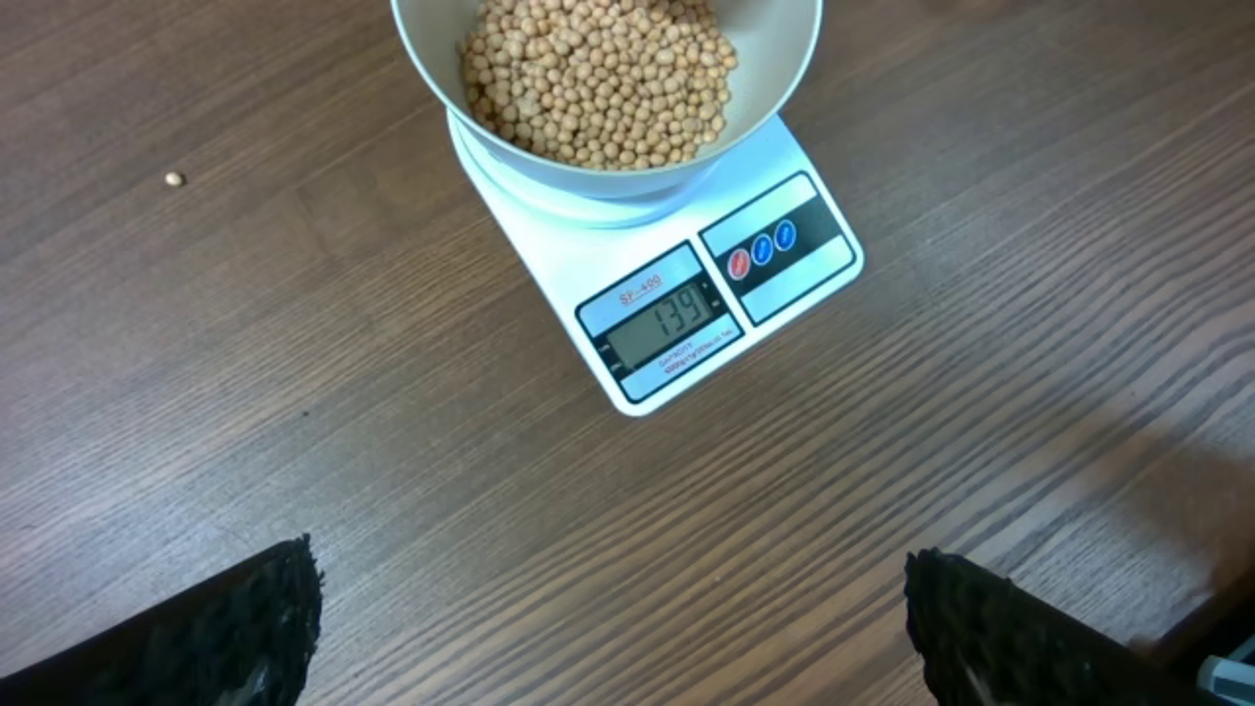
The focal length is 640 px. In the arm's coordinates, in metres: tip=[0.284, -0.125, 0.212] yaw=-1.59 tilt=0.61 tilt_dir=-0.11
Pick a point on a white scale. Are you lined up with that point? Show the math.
White scale: pixel (677, 273)
Spot straight below the gripper: (597, 489)
Gap right in the image ~ 0.037 m
Gap up in the image ~ 0.106 m
Image right, in the arm's axes = (cos(yaw), sin(yaw)) = (cos(-1.59), sin(-1.59)) = (-0.019, -1.000)
Image up, in the arm's axes = (-sin(yaw), cos(yaw)) = (1.000, -0.019)
Move = gap right * image right + gap up * image up = 0.037 * (-0.019, -1.000) + 0.106 * (1.000, -0.019) = (0.105, -0.039) m
New position = tip + move = (0.284, -0.125) + (0.105, -0.039) = (0.389, -0.164) m
Length of the move = sqrt(0.105**2 + (-0.039)**2) = 0.112 m
Lined up (within 0.02 m)? 0.112 >= 0.02, so no
